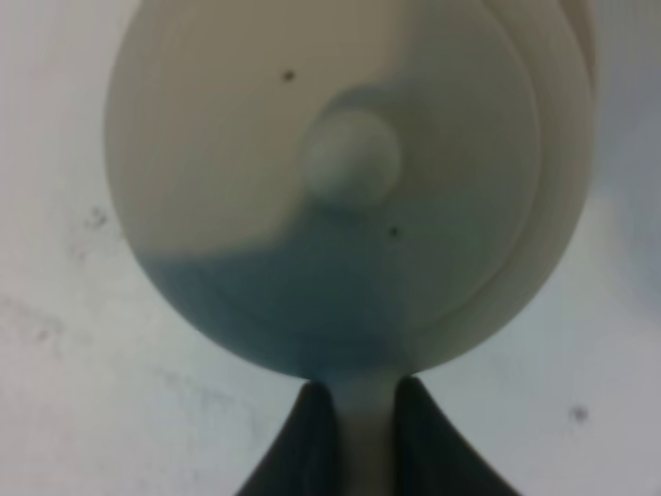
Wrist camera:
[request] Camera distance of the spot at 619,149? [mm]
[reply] 194 millimetres
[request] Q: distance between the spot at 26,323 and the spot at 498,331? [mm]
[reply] 146 millimetres
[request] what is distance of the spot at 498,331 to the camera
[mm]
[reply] 196 millimetres
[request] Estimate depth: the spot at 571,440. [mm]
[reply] 223 millimetres
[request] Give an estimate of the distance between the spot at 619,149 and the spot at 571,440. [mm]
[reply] 102 millimetres
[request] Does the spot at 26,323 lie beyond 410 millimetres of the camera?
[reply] no
